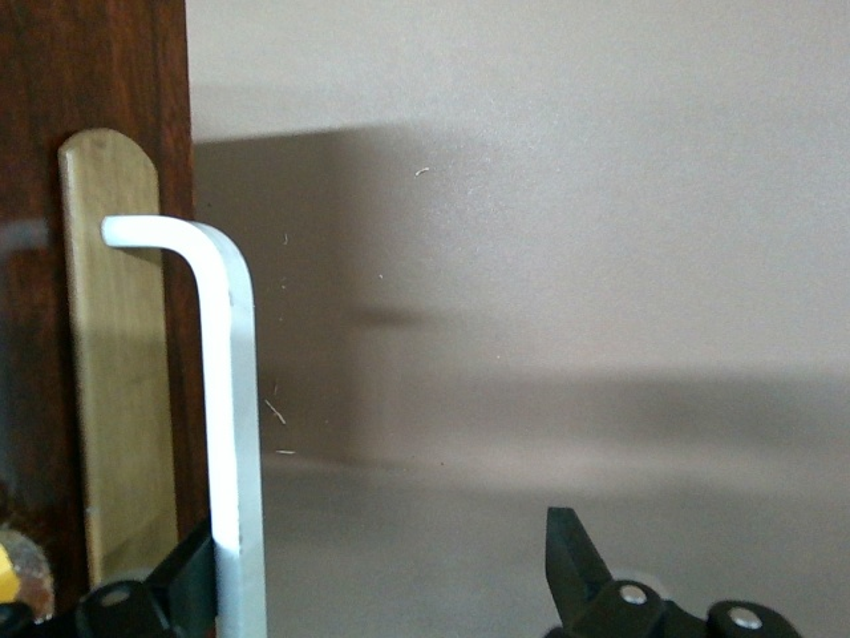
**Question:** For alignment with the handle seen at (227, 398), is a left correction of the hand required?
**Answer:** yes

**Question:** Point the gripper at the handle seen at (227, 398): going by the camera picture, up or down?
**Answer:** up

